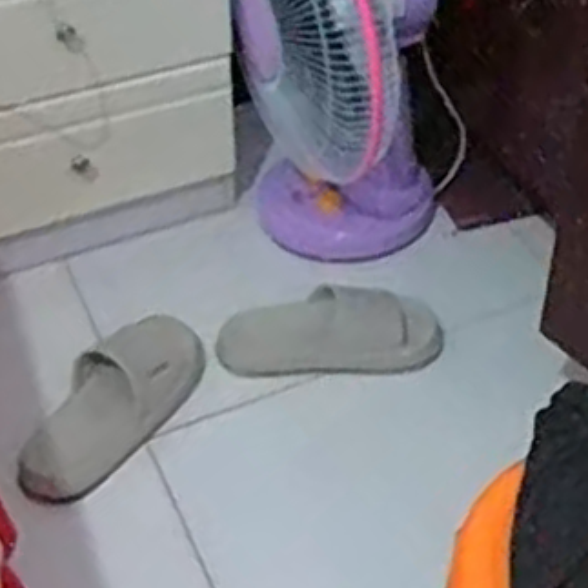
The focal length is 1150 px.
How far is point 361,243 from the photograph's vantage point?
1.616 m

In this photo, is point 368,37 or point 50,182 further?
point 50,182

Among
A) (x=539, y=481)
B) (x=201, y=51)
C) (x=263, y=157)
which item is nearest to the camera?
(x=539, y=481)

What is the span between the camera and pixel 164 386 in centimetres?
138.6

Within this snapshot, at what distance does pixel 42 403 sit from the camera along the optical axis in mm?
1332

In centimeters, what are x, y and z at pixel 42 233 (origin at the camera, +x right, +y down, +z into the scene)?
(-33.5, -8.3, 158.3)

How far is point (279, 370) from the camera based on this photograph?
1.431 metres

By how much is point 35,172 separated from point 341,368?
46.3 cm

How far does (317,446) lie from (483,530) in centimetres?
52.5

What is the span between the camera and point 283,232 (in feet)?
5.287

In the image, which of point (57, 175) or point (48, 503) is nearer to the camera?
point (48, 503)

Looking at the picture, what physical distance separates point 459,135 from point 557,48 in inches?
7.09

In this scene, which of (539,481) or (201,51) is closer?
(539,481)

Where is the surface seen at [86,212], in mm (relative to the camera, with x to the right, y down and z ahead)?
(-279, -112, 1587)

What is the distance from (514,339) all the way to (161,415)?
1.420ft

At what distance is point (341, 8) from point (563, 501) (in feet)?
2.215

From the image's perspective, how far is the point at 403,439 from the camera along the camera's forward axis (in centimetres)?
140.7

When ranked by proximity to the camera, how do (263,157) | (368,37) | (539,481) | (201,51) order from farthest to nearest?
(263,157) > (201,51) > (368,37) > (539,481)

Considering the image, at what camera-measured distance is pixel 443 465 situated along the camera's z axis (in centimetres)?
139.3

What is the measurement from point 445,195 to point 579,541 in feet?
2.699

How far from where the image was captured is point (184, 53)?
149.6 centimetres

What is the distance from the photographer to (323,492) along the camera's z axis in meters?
1.388

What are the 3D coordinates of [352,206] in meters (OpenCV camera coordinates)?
(0.081, -0.122, 1.603)
